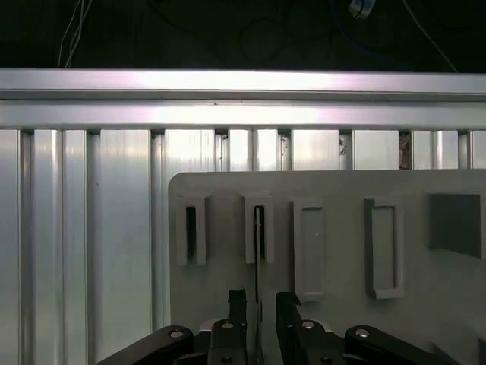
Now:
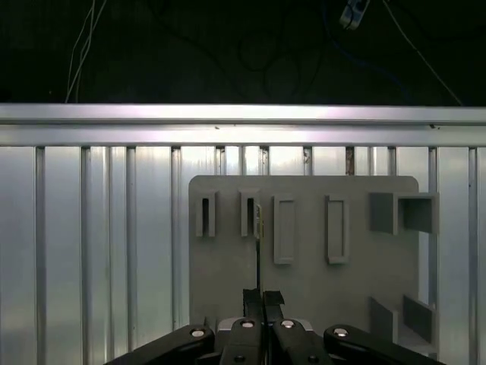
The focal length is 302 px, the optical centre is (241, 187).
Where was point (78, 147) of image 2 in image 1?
[17, 131]
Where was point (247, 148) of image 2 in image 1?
[259, 133]
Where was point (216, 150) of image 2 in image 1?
[215, 135]
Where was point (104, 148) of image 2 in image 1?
[54, 132]
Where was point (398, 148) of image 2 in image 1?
[472, 133]
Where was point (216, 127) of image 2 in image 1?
[216, 103]
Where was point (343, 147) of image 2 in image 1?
[395, 132]
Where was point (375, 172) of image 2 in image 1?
[440, 167]
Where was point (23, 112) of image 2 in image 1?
out of view
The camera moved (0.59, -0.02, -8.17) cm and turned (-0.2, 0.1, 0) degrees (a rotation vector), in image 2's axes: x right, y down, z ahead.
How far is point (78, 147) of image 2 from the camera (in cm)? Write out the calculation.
In image 1: (17, 131)
Lens distortion: small
Without the rotation = (17, 131) rotated by (0.2, -0.1, 0) degrees = (16, 130)
Disparity in x = 16 − 78 = -62 px
Pixels from centre = 16 − 241 = -225 px
Depth = (focal length × move right − pixels from centre × move ahead) ÷ disparity = (302 × 0.59 − (-225) × (-8.17)) ÷ (-62) = (178.18 − 1838.25) ÷ (-62) = -1660.07 ÷ (-62) = 26.8 cm
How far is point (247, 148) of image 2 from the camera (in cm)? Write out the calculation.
In image 1: (259, 133)
Lens distortion: small
Without the rotation = (259, 133) rotated by (0.2, -0.1, 0) degrees = (258, 132)
Disparity in y = 132 − 148 = -16 px
Pixels from centre = 132 − 187 = -55 px
Depth = (focal length × move down − pixels from centre × move ahead) ÷ disparity = (302 × (-0.02) − (-55) × (-8.17)) ÷ (-16) = (-6.04 − 449.35) ÷ (-16) = -455.39 ÷ (-16) = 28.5 cm
